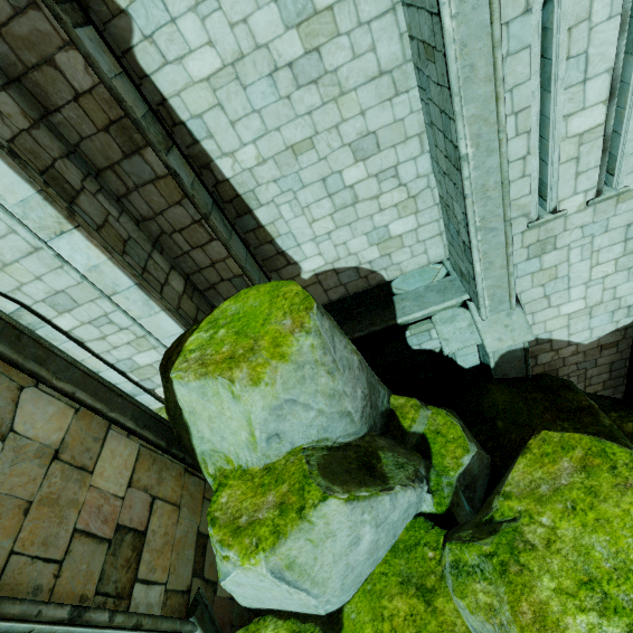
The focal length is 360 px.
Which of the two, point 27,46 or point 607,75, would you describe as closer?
point 27,46

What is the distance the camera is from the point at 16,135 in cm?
399

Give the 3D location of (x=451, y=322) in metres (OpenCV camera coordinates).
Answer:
(2.65, 0.12, 7.00)

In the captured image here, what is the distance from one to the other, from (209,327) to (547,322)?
22.0 feet

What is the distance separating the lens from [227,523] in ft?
11.6

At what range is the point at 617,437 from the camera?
5.23 meters

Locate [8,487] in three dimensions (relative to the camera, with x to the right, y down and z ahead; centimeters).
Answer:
(-231, 128, 270)

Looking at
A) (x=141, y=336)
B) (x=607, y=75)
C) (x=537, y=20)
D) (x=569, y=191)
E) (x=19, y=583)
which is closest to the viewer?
(x=19, y=583)

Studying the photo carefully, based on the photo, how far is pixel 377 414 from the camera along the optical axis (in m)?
5.03

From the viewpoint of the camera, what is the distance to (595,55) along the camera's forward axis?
14.0 ft

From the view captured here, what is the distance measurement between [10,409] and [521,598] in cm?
459

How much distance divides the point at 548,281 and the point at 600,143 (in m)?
2.44

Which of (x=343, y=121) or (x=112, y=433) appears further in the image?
(x=343, y=121)

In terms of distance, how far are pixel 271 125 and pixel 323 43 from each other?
4.15 feet

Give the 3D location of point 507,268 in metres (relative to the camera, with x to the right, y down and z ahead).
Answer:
(3.06, -0.76, 5.72)

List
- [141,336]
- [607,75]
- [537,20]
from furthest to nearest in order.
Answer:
[141,336] > [607,75] > [537,20]

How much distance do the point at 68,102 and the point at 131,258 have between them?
1.97 metres

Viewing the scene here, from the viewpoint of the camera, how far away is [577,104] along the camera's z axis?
4.63m

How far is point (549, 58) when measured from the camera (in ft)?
14.2

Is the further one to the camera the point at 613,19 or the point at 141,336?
the point at 141,336

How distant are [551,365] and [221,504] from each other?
7723mm

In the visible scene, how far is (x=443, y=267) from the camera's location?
25.1 feet

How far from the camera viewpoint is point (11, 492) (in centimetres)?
271
